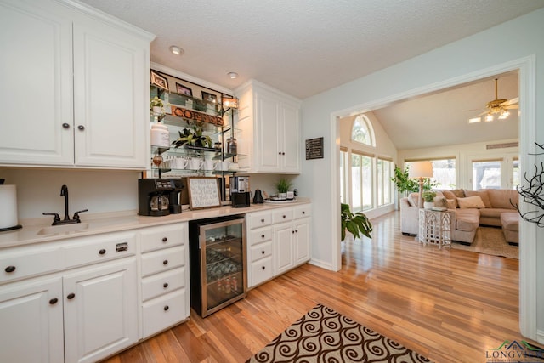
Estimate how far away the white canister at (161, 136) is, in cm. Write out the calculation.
Edge pixels: (160, 122), (160, 147)
Real span: about 24.0 cm
Span in pixels = 147 - 122 = 25 px
Focal length: about 190 px
Depth = focal length * real span / span in pixels = 190 * 24.0 / 25 = 182.4 cm
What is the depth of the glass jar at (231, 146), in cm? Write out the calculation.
Edge pixels: (231, 137), (232, 155)
Real span: about 24.3 cm
Span in pixels = sqrt((232 - 231)^2 + (155 - 137)^2) = 18 px
Depth = focal length * real span / span in pixels = 190 * 24.3 / 18 = 256.5 cm
